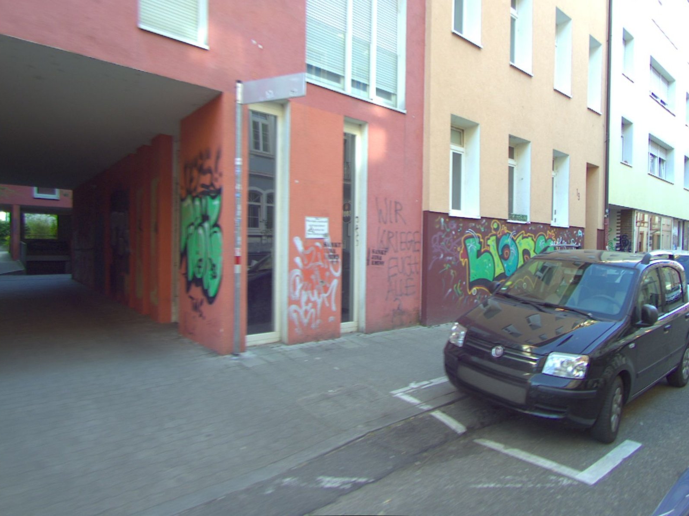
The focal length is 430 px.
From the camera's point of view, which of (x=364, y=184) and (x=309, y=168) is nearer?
(x=309, y=168)

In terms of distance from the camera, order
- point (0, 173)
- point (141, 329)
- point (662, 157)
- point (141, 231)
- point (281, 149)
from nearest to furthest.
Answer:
point (281, 149) → point (141, 329) → point (141, 231) → point (0, 173) → point (662, 157)

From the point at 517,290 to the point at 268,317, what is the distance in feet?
10.6

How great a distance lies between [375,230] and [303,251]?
1396 millimetres

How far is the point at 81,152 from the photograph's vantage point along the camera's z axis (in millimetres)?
8930

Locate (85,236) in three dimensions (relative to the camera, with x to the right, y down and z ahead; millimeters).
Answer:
(-7693, -611, 13012)

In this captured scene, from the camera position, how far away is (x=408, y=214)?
732 centimetres

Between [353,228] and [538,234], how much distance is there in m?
5.37

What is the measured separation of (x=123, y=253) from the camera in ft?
30.7

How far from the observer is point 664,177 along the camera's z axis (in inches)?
629

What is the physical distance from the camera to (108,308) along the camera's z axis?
8649 mm

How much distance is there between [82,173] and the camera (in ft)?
38.6

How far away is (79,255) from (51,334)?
8.88 m

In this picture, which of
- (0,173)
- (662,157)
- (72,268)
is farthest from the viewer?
(662,157)

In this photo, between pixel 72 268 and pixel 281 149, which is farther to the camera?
pixel 72 268

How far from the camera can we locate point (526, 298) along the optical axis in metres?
4.27

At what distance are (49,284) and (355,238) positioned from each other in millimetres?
10608

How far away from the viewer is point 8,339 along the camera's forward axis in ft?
19.6

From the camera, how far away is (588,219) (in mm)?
11647

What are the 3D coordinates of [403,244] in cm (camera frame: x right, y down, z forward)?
(102, -22, 730)

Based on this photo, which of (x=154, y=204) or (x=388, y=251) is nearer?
(x=388, y=251)

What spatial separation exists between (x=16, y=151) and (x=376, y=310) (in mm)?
8062

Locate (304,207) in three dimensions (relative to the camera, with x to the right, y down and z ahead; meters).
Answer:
(-0.56, -0.68, 6.00)
